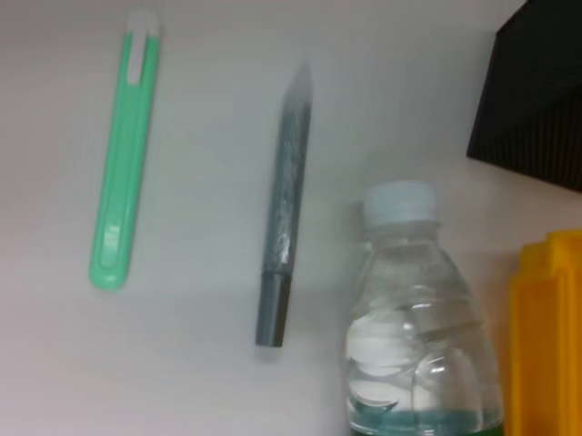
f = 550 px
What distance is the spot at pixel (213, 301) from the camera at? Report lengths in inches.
Roughly 9.8 inches.
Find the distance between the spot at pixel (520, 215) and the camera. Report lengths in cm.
Roughly 27.3 centimeters.
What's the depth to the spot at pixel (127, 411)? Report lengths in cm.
Roughly 23.7 centimeters.
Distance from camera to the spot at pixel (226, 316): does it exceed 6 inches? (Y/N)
Y.
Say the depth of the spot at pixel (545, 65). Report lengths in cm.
Roughly 21.6 centimeters.
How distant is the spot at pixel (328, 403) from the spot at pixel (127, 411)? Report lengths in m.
Roughly 0.087 meters.
